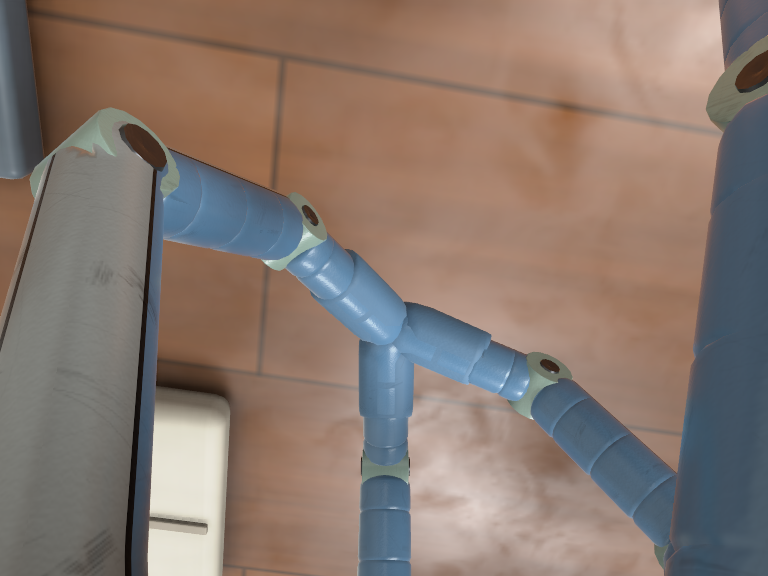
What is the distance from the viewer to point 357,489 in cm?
30.2

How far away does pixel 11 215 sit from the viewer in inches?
9.14

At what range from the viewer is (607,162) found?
0.218 m

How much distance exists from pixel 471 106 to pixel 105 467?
0.621 feet

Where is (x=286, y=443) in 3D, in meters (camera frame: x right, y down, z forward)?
(-0.049, 0.078, 0.287)

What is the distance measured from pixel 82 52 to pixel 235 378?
0.146 m

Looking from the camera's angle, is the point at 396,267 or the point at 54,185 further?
the point at 396,267

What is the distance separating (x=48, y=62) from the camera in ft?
0.671

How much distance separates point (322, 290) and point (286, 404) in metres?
0.159

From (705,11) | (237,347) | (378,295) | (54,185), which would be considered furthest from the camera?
(237,347)

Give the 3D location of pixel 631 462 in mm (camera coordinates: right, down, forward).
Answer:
(53, 37, 123)

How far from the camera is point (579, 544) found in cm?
31.9

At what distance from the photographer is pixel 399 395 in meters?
0.150

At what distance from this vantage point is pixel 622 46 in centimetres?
19.9

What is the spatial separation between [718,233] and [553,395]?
0.086 metres

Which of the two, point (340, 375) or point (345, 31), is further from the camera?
point (340, 375)

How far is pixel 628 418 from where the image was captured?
0.276m

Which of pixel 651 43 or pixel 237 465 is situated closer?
pixel 651 43

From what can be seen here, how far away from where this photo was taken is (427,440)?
0.285 m

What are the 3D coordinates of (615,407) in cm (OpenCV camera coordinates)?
(11.0, 5.7, 27.3)

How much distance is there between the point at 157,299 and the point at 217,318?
7.64 inches

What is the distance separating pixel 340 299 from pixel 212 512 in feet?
0.652

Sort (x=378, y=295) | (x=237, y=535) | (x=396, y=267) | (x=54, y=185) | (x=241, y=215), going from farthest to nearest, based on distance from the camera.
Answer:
(x=237, y=535) > (x=396, y=267) > (x=378, y=295) > (x=241, y=215) > (x=54, y=185)
